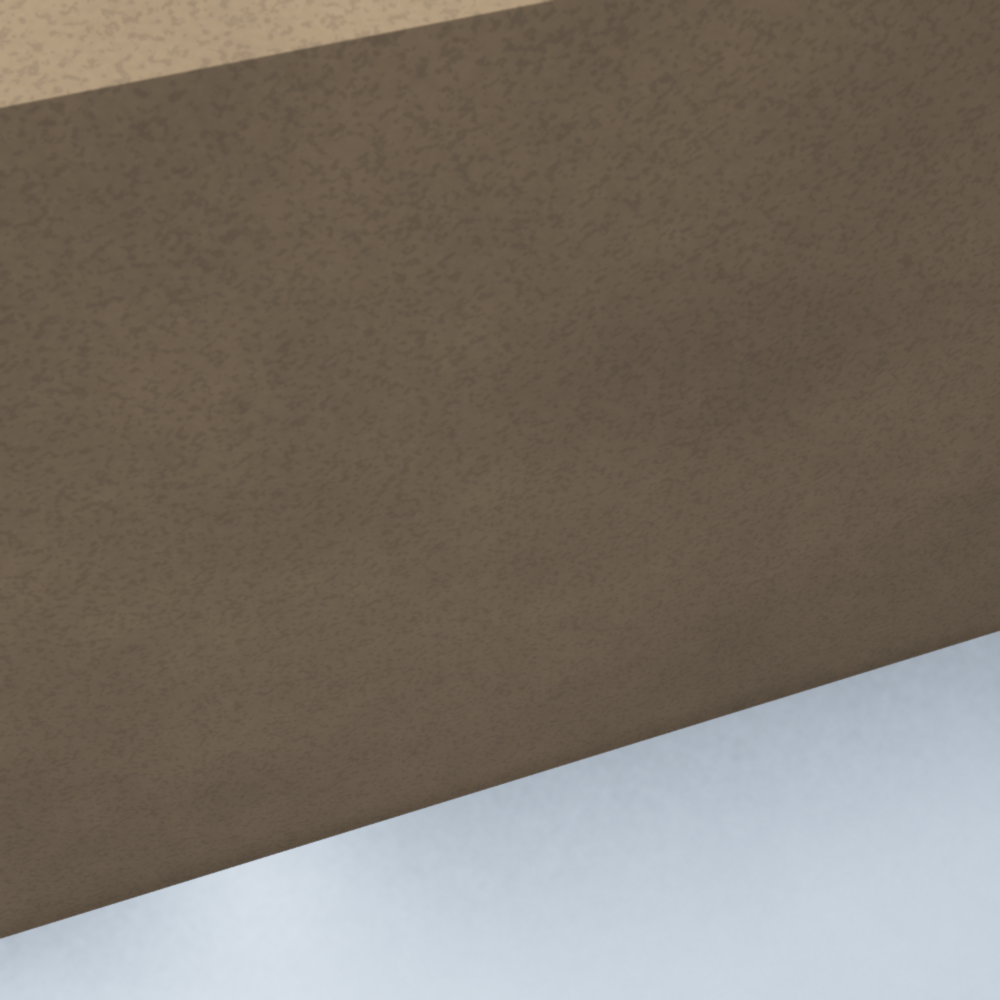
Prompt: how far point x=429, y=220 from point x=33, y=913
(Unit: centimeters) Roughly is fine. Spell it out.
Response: sixteen centimetres

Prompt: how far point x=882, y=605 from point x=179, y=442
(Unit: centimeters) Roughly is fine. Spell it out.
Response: fourteen centimetres

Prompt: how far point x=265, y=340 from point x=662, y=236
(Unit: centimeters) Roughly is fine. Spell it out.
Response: four centimetres

